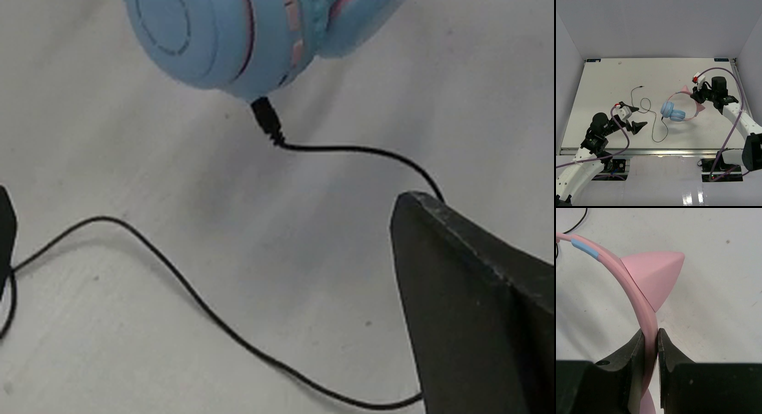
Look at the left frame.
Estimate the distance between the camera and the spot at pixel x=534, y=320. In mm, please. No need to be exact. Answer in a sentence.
The distance from the camera to the spot at pixel x=534, y=320 is 87mm.
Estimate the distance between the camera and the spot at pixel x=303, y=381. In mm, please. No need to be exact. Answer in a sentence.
The distance from the camera to the spot at pixel x=303, y=381 is 349mm.
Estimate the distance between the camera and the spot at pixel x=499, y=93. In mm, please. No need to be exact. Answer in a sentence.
The distance from the camera to the spot at pixel x=499, y=93 is 435mm.
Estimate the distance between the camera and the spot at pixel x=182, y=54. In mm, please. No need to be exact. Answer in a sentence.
The distance from the camera to the spot at pixel x=182, y=54 is 277mm.
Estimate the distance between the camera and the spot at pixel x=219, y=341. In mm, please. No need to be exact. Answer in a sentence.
The distance from the camera to the spot at pixel x=219, y=341 is 359mm.
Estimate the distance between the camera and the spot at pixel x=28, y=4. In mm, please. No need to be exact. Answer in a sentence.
The distance from the camera to the spot at pixel x=28, y=4 is 474mm.
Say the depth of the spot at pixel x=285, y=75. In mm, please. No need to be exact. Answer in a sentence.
The z-distance from the camera to the spot at pixel x=285, y=75 is 280mm.
